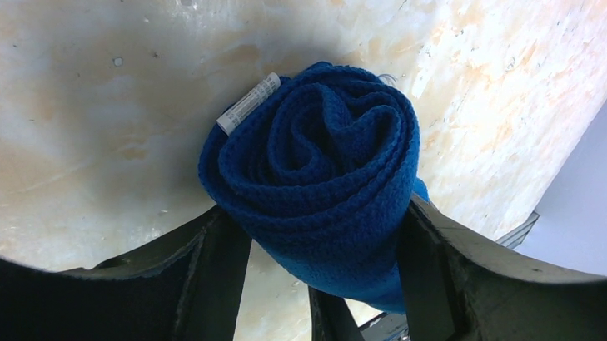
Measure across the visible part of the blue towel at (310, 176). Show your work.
True span ≈ 6.9 cm
Opposite edges: (202, 153), (409, 198)
Span in pixels = √((409 - 202)² + (198 - 153)²) = 212 px
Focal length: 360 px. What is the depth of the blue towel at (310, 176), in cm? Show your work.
Depth = focal length × true span / span in pixels = 360 × 6.9 / 212 = 11.7 cm
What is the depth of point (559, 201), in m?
0.70
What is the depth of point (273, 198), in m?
0.10
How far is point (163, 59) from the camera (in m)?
0.10
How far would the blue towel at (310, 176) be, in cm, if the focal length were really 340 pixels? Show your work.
Depth = focal length × true span / span in pixels = 340 × 6.9 / 212 = 11.1 cm
